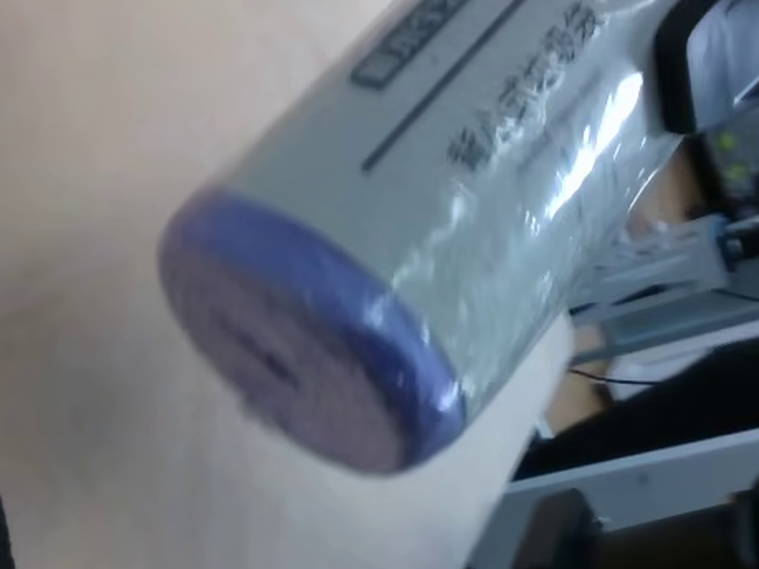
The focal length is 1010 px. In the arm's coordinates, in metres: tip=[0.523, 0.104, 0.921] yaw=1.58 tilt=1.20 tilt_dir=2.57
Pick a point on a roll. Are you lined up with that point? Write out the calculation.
Roll: pixel (427, 187)
Where the gripper would land, going straight down: left of the image
Error right in the image ≈ 0.022 m
Error up in the image ≈ 0.068 m
Image right, in the arm's axes = (cos(yaw), sin(yaw)) = (cos(1.58), sin(1.58)) = (-0.009, 1.000)
Image up, in the arm's axes = (-sin(yaw), cos(yaw)) = (-1.000, -0.009)
Move = error right * image right + error up * image up = 0.022 * (-0.009, 1.000) + 0.068 * (-1.000, -0.009) = (-0.068, 0.021) m
Goal = tip + move = (0.523, 0.104) + (-0.068, 0.021) = (0.455, 0.125) m
Length of the move = sqrt((-0.068)^2 + 0.021^2) = 0.071 m
Lined up (within 0.02 m)? 0.071 >= 0.02, so no
